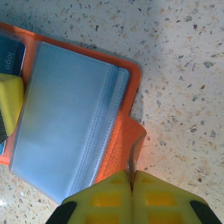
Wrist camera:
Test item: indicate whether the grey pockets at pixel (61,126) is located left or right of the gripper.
left
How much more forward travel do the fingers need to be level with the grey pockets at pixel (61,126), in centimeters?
around 3.4 cm
